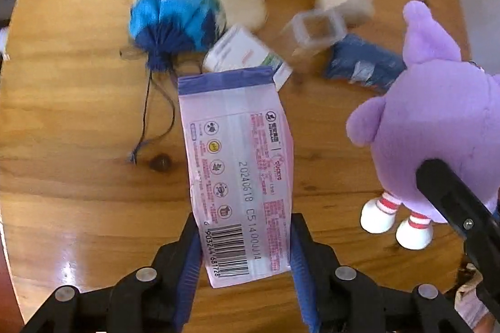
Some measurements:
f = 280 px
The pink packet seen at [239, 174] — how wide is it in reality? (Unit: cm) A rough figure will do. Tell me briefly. For the pink packet seen at [239, 174], the width is 4 cm.
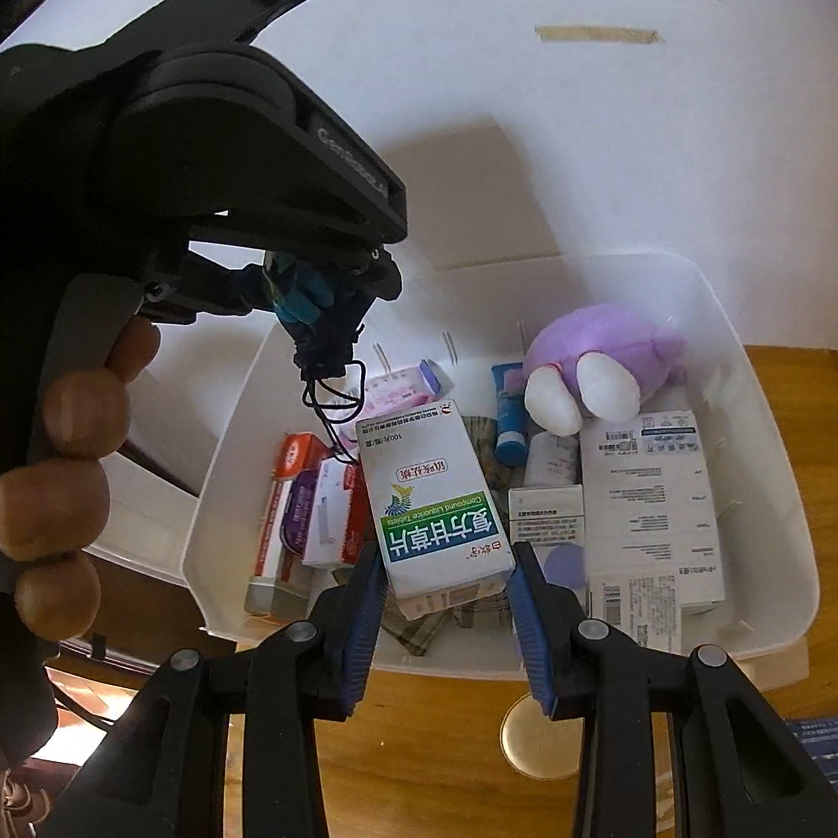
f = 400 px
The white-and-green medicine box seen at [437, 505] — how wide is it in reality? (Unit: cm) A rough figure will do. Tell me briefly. For the white-and-green medicine box seen at [437, 505], the width is 4 cm.
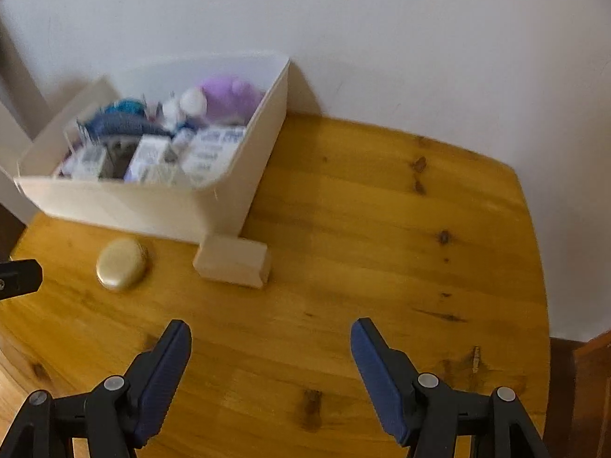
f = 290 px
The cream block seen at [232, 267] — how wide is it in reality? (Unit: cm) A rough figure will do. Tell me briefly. For the cream block seen at [232, 267], the width is 4 cm.
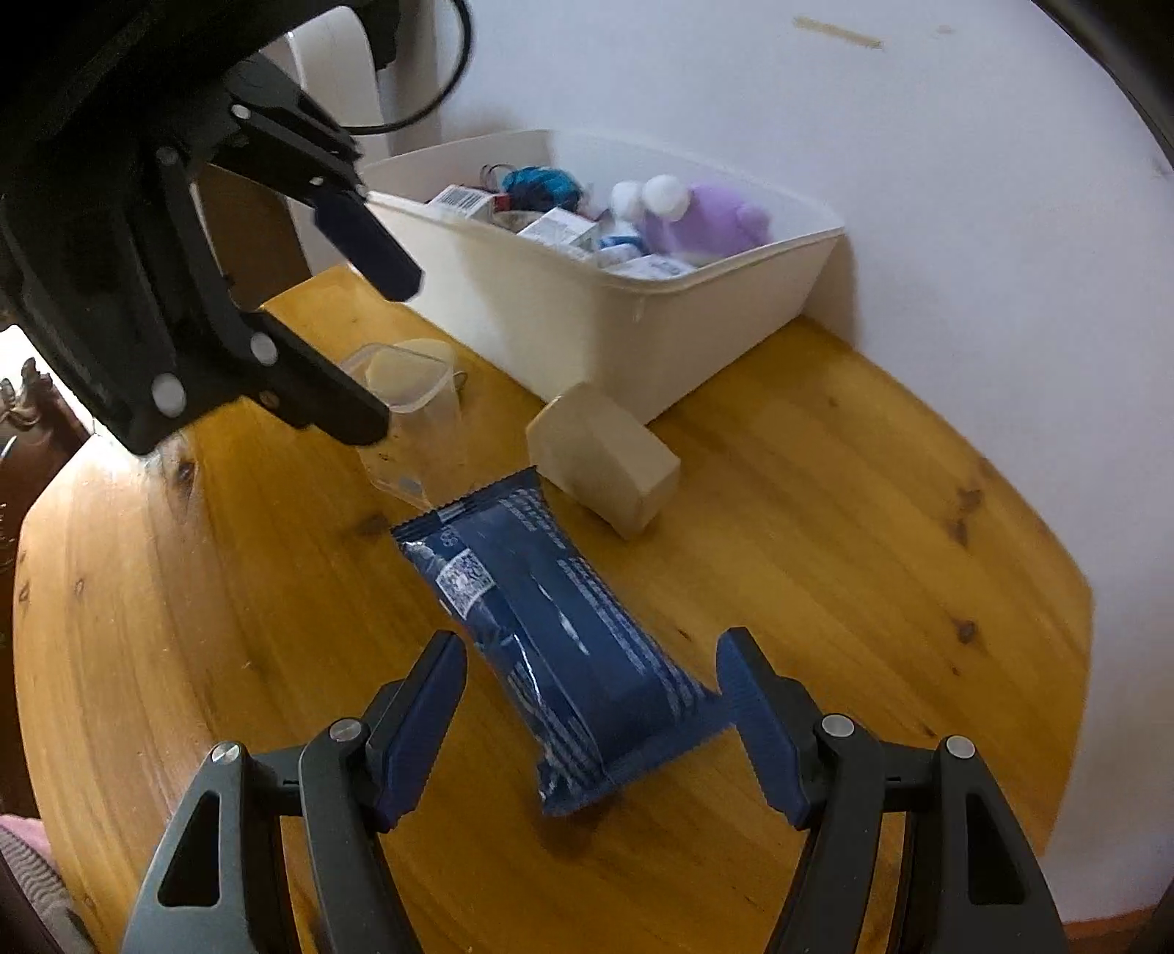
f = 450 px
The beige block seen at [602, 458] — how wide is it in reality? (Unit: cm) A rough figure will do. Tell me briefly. For the beige block seen at [602, 458], the width is 4 cm.
